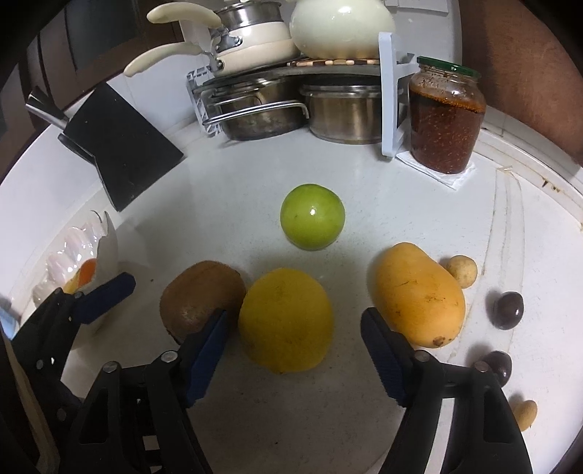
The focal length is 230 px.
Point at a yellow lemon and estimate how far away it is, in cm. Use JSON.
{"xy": [286, 321], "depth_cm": 10.4}
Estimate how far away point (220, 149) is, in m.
0.381
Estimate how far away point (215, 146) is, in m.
0.398
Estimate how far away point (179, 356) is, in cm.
7.4
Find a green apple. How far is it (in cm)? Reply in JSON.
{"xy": [312, 214], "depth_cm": 15.9}
